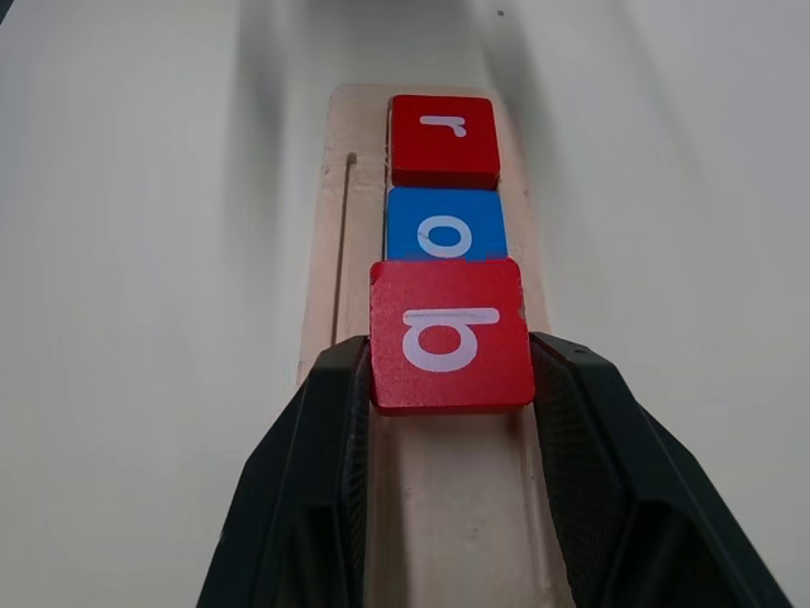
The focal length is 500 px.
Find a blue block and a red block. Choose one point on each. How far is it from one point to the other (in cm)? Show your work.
Blue block: pixel (434, 224), depth: about 11.7 cm
Red block: pixel (448, 326), depth: about 9.2 cm
Difference across the image: about 2.2 cm
Depth difference = 11.7 - 9.2 = 2.5 cm
Total distance = sqrt(difference across the image^2 + depth difference^2) = sqrt(2.2^2 + 2.5^2) = 3.3 cm
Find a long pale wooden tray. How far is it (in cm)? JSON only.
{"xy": [462, 537], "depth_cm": 9.2}
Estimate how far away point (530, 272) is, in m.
0.12
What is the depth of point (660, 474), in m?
0.06
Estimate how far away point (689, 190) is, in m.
0.15
